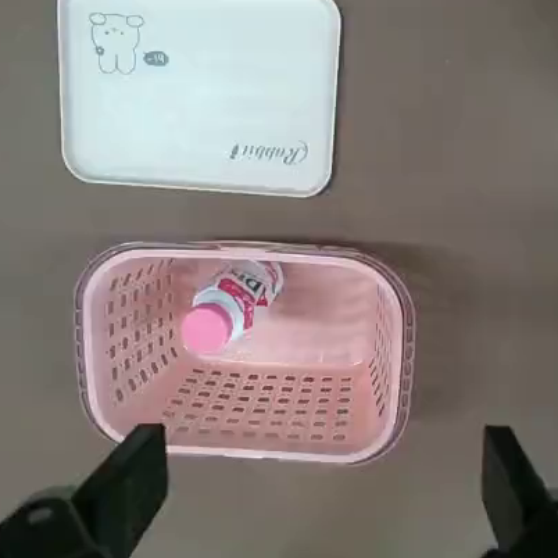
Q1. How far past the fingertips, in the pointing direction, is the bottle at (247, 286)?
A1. 34.8 centimeters.

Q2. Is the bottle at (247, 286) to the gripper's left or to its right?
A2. Left.

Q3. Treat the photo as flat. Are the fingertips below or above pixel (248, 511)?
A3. Above.

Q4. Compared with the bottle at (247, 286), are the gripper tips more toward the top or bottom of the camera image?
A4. Bottom.

